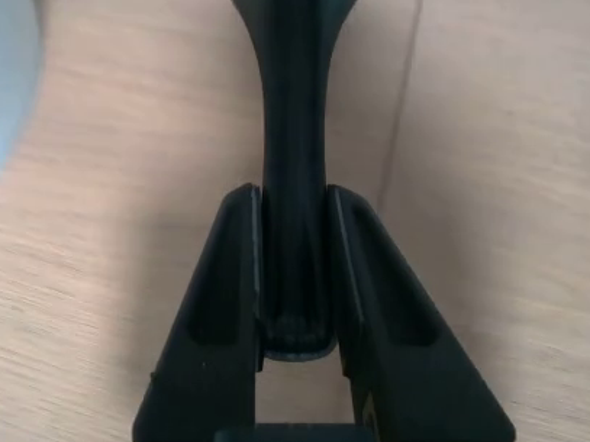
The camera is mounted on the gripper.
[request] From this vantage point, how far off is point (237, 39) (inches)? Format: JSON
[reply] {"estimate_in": 7.3}
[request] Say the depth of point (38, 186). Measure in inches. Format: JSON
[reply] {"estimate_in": 6.7}
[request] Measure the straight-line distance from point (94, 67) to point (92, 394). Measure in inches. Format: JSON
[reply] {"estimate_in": 4.9}
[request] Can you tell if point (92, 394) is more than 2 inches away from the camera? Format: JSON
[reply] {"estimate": true}
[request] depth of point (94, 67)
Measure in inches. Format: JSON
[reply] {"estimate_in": 7.2}
